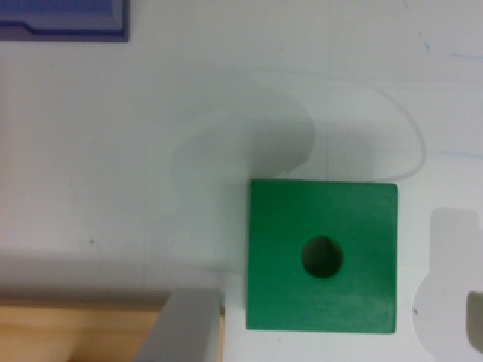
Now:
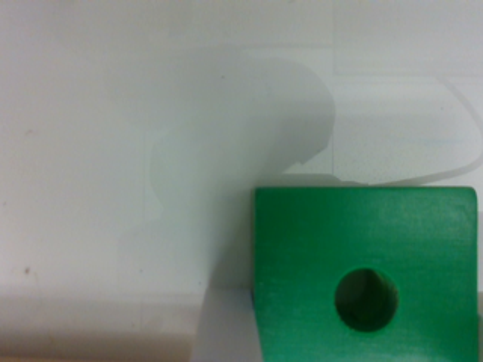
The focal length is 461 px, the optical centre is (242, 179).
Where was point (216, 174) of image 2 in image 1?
[226, 173]
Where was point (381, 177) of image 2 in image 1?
[344, 175]
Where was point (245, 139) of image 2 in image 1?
[247, 148]
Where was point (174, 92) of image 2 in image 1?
[196, 114]
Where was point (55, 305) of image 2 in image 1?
[111, 266]
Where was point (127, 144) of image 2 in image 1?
[162, 151]
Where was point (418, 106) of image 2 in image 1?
[371, 125]
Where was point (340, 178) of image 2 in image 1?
[315, 176]
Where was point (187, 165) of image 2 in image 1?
[205, 166]
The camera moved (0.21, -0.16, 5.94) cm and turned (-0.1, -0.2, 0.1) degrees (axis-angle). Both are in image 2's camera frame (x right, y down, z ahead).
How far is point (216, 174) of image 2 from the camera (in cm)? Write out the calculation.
Same point in image 1: (226, 173)
Lens distortion: small
Corrected for the turn = (226, 173) rotated by (0.1, 0.2, -0.1) degrees = (228, 172)
Shift in x = 228 - 216 = 12 px
Pixels from centre = 228 - 242 = -14 px
Depth = (focal length * move right - pixels from centre * move ahead) / shift = (461 * 0.21 - (-14) * 5.94) / 12 = (96.81 - (-83.16)) / 12 = 179.97 / 12 = 15.0 cm
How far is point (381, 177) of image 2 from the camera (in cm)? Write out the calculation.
Same point in image 1: (344, 175)
Lens distortion: small
Corrected for the turn = (344, 175) rotated by (0.1, 0.2, -0.1) degrees = (346, 174)
Shift in x = 346 - 381 = -35 px
Pixels from centre = 346 - 242 = 104 px
Depth = (focal length * move right - pixels from centre * move ahead) / shift = (461 * 0.21 - 104 * 5.94) / (-35) = (96.81 - 617.76) / (-35) = -520.95 / (-35) = 14.9 cm
